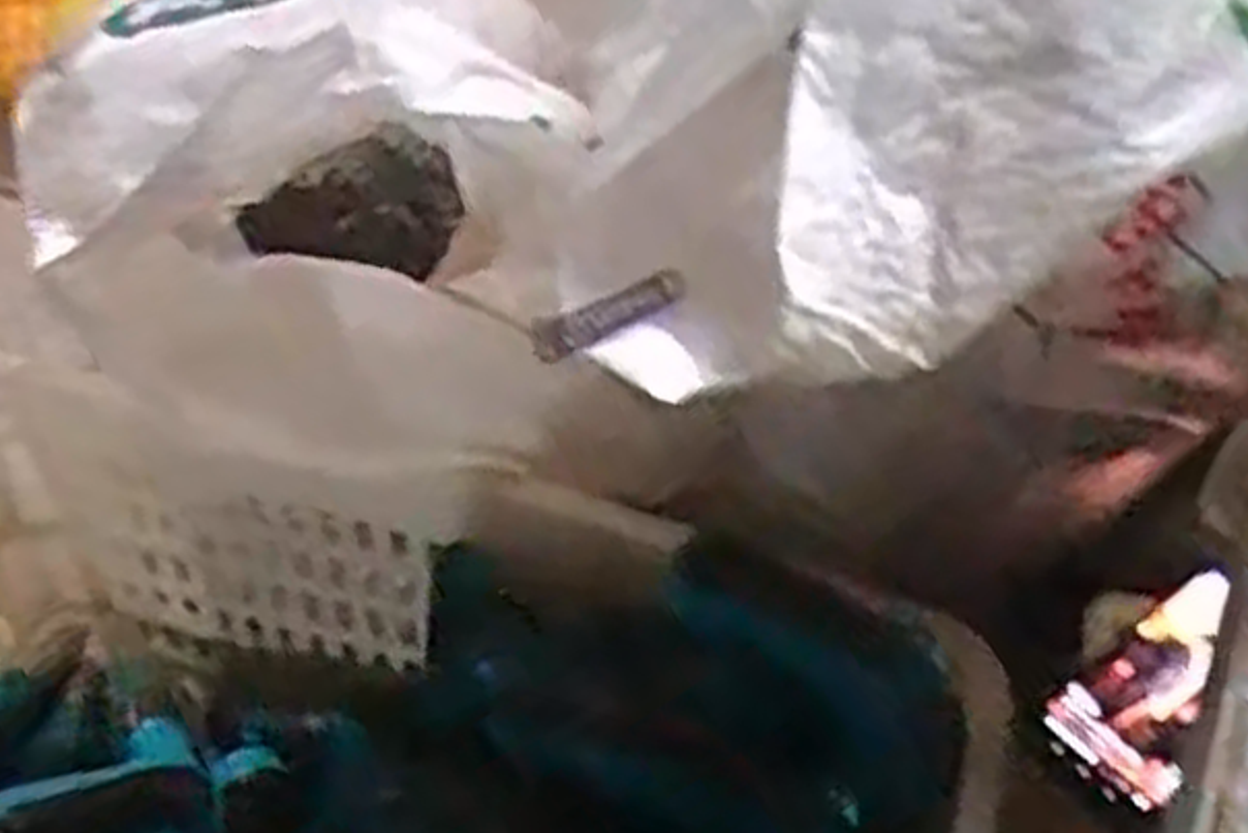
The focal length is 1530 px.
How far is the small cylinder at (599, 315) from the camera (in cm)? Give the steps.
Opposite edges: (533, 347), (684, 284)
True size ~ 5.5 cm
Size in the image = sqrt((684 - 533)**2 + (347 - 284)**2) = 164 px
Distance from the camera = focal length * true size / size in the image = 1530 * 5.5 / 164 = 51.3 cm
